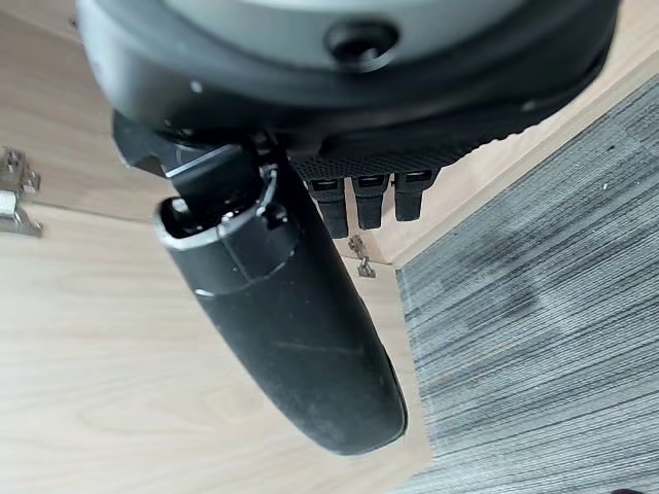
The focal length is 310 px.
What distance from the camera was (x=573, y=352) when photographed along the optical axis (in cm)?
52.2

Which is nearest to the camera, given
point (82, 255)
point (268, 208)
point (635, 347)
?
point (268, 208)

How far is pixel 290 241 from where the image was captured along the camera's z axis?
0.06 metres

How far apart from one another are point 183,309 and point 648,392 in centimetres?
66.7

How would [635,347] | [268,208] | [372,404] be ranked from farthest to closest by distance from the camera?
[635,347], [372,404], [268,208]

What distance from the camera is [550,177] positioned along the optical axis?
57.1 centimetres

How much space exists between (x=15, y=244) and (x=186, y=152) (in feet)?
1.27

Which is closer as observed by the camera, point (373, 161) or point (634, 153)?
point (373, 161)

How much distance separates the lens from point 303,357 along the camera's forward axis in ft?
0.25

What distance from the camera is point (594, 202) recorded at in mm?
521

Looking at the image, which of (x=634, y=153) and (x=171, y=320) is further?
(x=634, y=153)

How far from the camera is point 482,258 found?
642mm

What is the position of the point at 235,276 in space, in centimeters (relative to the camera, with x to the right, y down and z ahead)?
(-1.9, 0.4, 6.3)

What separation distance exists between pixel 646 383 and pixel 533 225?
0.29 meters

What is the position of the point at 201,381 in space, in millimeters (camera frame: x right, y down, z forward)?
(-157, 153, 387)

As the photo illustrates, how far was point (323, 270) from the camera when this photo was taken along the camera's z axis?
7.1 centimetres

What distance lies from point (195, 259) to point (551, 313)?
65.2 cm

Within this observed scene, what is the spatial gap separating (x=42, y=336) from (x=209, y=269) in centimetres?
36.4

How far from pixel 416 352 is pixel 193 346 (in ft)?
1.59

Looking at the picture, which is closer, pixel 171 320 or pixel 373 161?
pixel 373 161

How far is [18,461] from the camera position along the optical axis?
0.27 meters

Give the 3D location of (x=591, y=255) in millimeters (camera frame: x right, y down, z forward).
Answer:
(435, -2, 517)

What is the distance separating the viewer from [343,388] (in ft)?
0.27
